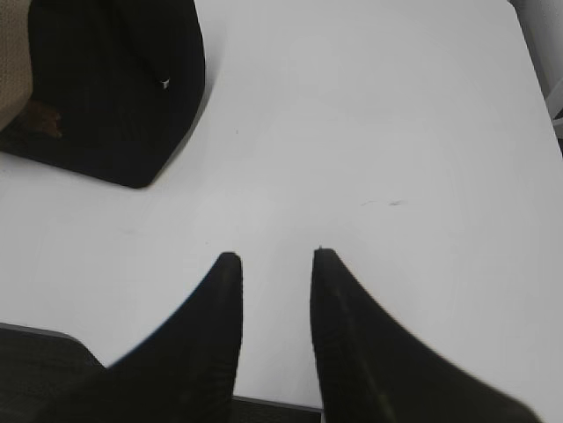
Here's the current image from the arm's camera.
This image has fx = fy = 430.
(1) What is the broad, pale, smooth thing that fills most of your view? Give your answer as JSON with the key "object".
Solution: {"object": "white tabletop"}
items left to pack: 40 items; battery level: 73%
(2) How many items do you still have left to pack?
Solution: I have 40 items left to pack.
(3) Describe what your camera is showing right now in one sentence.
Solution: Two dark gripper fingers reach over a mostly bare white surface, with a black item that looks like an open bag at the upper left.
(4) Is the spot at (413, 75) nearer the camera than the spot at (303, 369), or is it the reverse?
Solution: The spot at (303, 369).
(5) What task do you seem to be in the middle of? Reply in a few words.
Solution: Unclear, perhaps handling a black item
